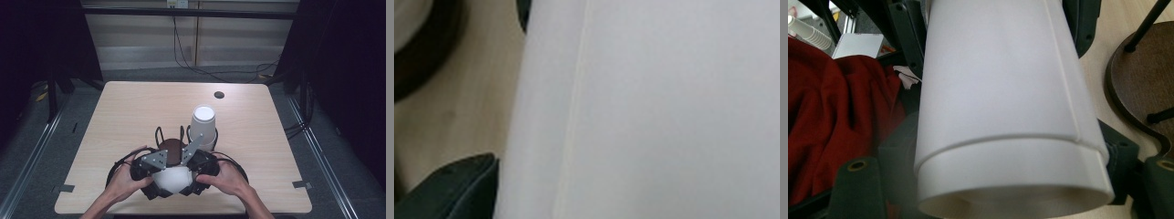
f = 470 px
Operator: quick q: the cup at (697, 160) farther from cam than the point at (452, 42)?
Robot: Nope
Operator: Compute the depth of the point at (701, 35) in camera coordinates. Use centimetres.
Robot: 5.8 centimetres from the camera.
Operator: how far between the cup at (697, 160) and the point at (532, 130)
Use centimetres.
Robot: Just about 2.3 centimetres.
